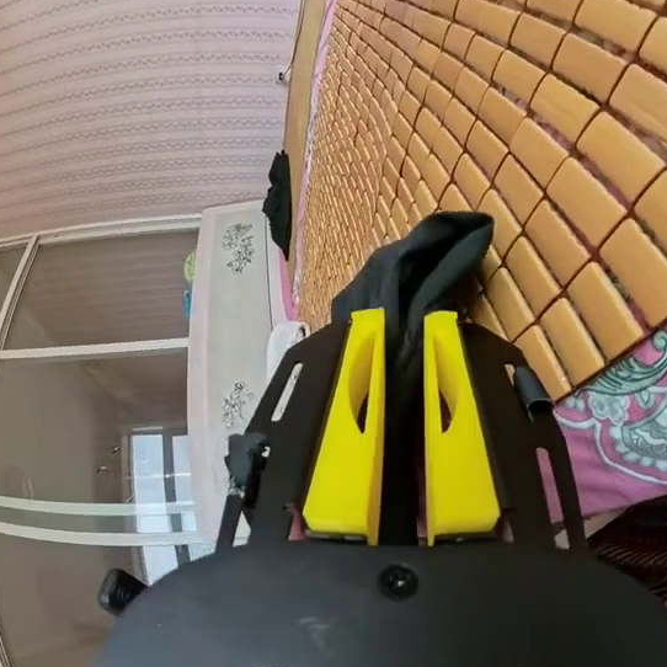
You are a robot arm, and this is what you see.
How far does the camera sit from point column 501, row 225? Use millimeters. Just the number.

160

How far does the camera sit from point column 644, row 310? Use millimeters. Just the number.

86

How far does the camera sit from point column 560, row 95? Use millimeters. Just the number.

104

How far does the camera sit from point column 645, row 320? Use millimeters. Just the number.

87

How far does the camera sit from point column 211, row 337? Use millimeters. Just the number.

1578

How far does the camera sit from point column 553, row 585? Use millimeters. Just the number.

38

I want to know how far point column 355, row 138 is from the camera. Use millimeters. Just the number.

432

